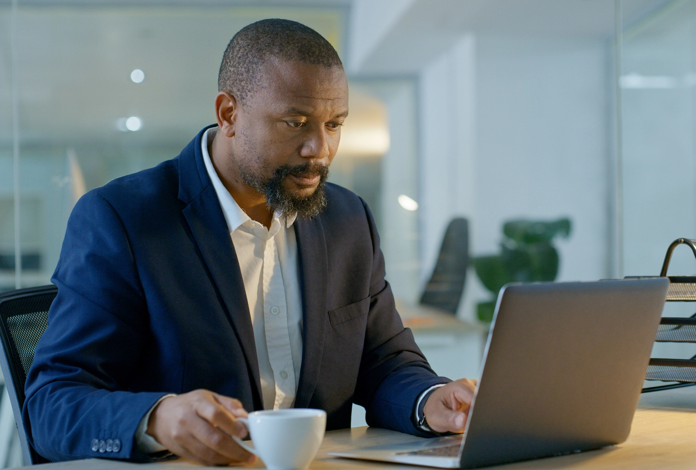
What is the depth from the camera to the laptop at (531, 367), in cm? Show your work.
Opposite edges: (330, 453), (626, 438)
Real size parallel to the image plane: about 32.6 cm
Apparent size = sqrt((626 - 330)^2 + (453 - 438)^2) = 296 px
Focal length: about 1560 px
Distance from the camera = focal length * real size / apparent size = 1560 * 32.6 / 296 = 171.8 cm
